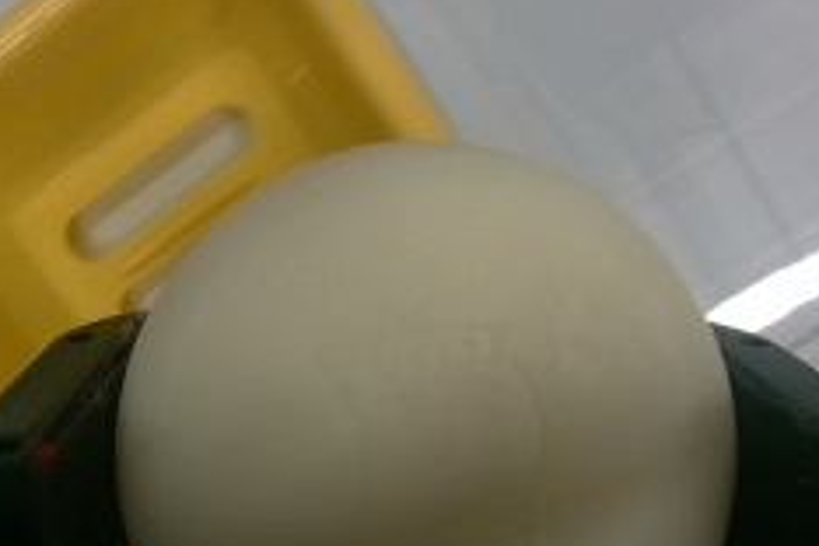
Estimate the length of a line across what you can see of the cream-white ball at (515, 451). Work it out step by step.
Actual span ≈ 5.8 cm
Edge pixels: (120, 451), (733, 451)
Span in the image = 733 - 120 = 613 px
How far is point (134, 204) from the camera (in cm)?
14.4
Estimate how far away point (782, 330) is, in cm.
15.3
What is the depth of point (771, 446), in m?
0.07
